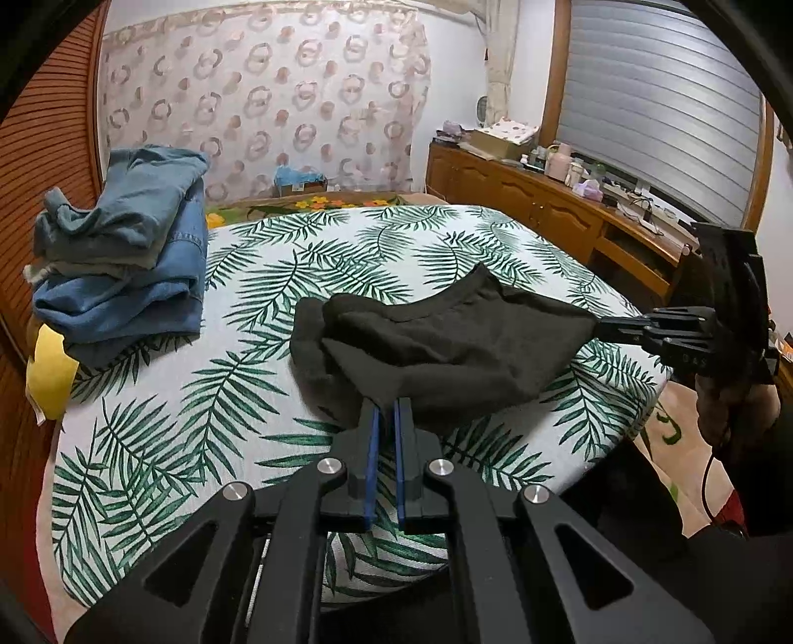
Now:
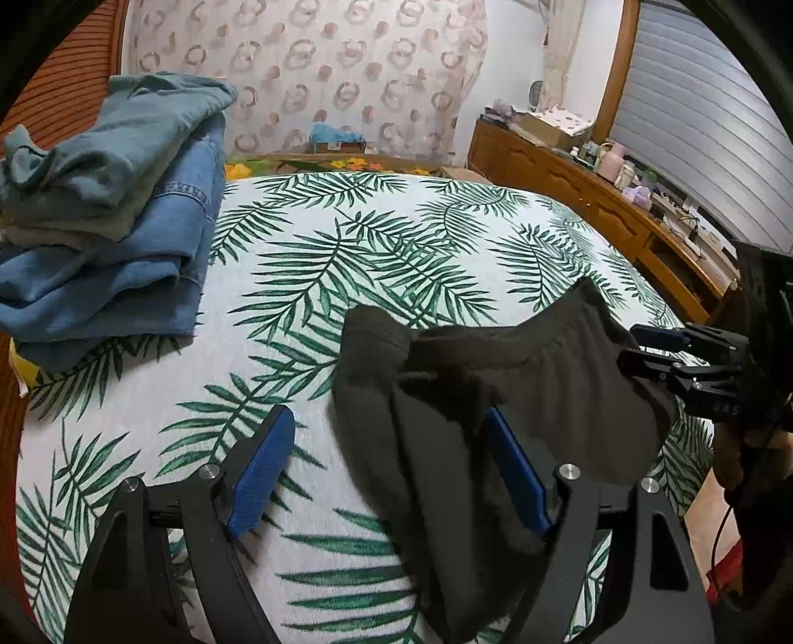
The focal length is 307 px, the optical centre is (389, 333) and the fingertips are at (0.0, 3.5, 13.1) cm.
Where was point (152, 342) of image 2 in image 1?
[171, 340]
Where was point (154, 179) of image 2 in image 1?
[167, 230]
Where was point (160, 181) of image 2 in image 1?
[170, 231]
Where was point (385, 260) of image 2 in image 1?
[329, 273]
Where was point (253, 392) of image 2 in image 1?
[241, 359]
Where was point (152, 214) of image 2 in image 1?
[168, 253]
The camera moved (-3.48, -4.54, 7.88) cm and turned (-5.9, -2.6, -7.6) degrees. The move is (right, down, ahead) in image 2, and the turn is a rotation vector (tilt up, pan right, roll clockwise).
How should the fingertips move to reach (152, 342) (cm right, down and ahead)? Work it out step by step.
Same point in image 1: (171, 340)
Lens distortion: too large to triangulate
Estimated depth ≈ 14.4 cm
Right of the camera ≈ -14.2 cm
Down from the camera ≈ 0.5 cm
Offset = (right, down, depth) − fingertips = (-14.2, 0.5, 14.4) − (0.0, 3.5, 13.1) = (-14.2, -3.0, 1.3) cm
Between the fingers? no
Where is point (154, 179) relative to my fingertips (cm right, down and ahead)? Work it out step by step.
Same point in image 1: (167, 230)
Lens distortion: significant, but it mostly cancels in the depth
Corrected for the turn = (167, 230) rotated by (5.9, 2.6, 7.6) degrees = (196, 169)
Parallax in x = 196 − 154 = 42 px
Pixels from centre = 196 − 389 = -193 px
Depth = (focal length × move right − pixels from centre × move ahead) / parallax = (307 × (-3.48) − (-193) × 7.88) / 42 = (-1068.36 − (-1520.84)) / 42 = 452.48 / 42 = 10.8 cm
Right of the camera ≈ -12.1 cm
Down from the camera ≈ -8.0 cm
Offset = (right, down, depth) − fingertips = (-12.1, -8.0, 10.8) − (0.0, 3.5, 13.1) = (-12.1, -11.5, -2.3) cm
Between the fingers? no
